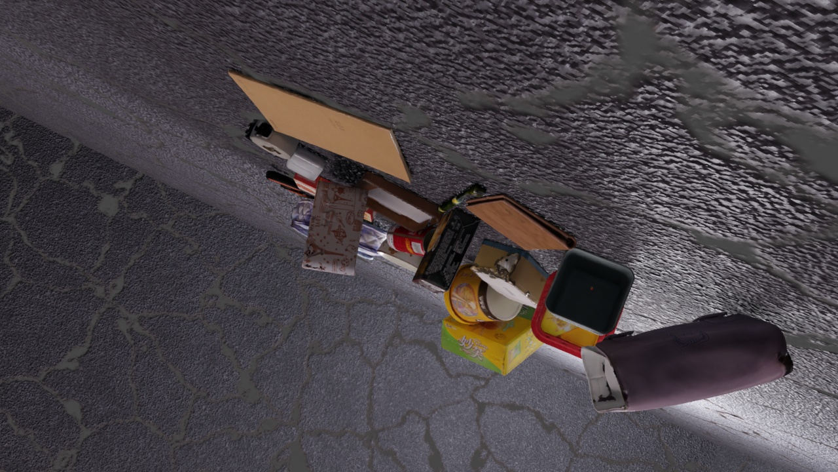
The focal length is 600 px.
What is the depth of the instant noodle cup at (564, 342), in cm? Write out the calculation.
Edge pixels: (551, 272), (613, 333)
Physical size: about 13.2 cm
Size in the image = sqrt((613 - 551)^2 + (333 - 272)^2) = 87 px
Depth = focal length * physical size / size in the image = 600 * 13.2 / 87 = 91.0 cm
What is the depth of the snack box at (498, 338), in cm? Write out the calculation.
Edge pixels: (443, 349), (538, 339)
Physical size: about 19.7 cm
Size in the image = sqrt((538 - 443)^2 + (349 - 339)^2) = 96 px
Depth = focal length * physical size / size in the image = 600 * 19.7 / 96 = 123.1 cm
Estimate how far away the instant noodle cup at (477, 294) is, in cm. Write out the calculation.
Edge pixels: (458, 270), (515, 316)
Physical size: about 14.1 cm
Size in the image = sqrt((515 - 458)^2 + (316 - 270)^2) = 73 px
Depth = focal length * physical size / size in the image = 600 * 14.1 / 73 = 115.9 cm
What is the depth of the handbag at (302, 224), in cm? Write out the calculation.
Edge pixels: (291, 211), (380, 246)
Physical size: about 20.3 cm
Size in the image = sqrt((380 - 291)^2 + (246 - 211)^2) = 96 px
Depth = focal length * physical size / size in the image = 600 * 20.3 / 96 = 126.9 cm
